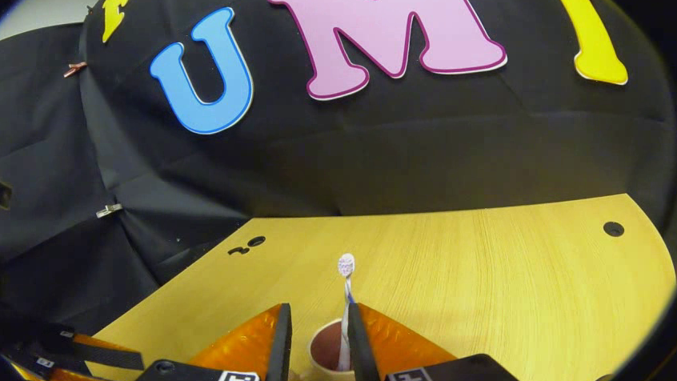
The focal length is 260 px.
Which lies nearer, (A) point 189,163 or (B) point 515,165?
(B) point 515,165

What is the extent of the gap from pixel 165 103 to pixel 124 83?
0.220 meters

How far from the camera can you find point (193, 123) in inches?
21.78

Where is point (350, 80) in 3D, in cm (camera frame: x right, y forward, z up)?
(2.8, 43.1, 22.6)

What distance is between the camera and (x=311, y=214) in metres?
0.674

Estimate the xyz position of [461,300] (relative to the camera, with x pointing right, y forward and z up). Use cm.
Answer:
(17.6, 30.1, -17.0)

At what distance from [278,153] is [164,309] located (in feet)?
1.674

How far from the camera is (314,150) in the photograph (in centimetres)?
54.5

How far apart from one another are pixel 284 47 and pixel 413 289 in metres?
0.531

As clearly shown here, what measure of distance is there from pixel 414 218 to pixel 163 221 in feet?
2.556

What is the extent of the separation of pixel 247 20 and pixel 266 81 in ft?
0.535

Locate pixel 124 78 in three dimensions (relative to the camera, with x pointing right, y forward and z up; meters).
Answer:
(-0.630, 0.506, 0.397)

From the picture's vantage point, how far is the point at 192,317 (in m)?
0.401

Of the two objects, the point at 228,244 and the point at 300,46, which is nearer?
the point at 300,46

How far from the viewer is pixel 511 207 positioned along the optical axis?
1.522 ft

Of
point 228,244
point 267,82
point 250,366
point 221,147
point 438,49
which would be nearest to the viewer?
point 250,366

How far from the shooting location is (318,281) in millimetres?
446

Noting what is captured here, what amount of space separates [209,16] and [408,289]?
720 millimetres

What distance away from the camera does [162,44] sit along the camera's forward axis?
0.440 meters

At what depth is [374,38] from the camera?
37.0 centimetres

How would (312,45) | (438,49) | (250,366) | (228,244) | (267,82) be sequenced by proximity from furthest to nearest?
(228,244) → (267,82) → (312,45) → (438,49) → (250,366)

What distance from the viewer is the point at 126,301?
62.8 centimetres
